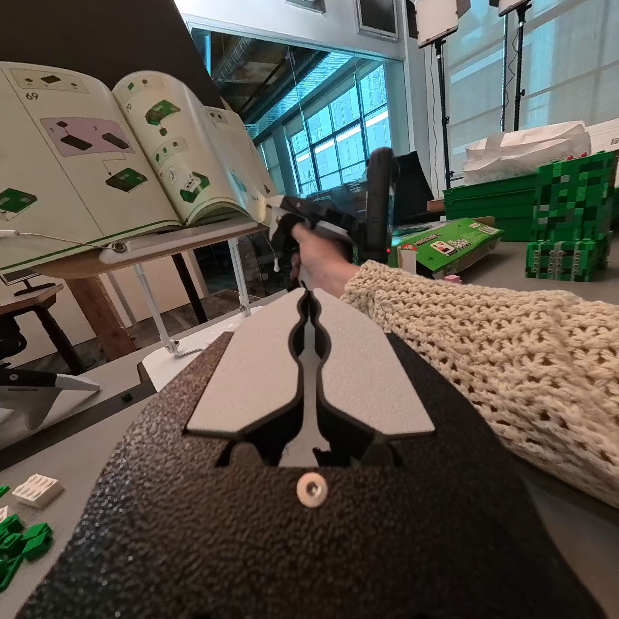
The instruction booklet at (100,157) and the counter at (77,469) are 29.7 cm apart.
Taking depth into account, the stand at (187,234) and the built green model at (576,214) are 48.0 cm apart.
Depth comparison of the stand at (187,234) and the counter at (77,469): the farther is the stand.
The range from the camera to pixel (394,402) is 7.1 cm.
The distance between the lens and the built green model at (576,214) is 32.1 cm.
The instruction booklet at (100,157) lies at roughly 26.8 cm from the camera.
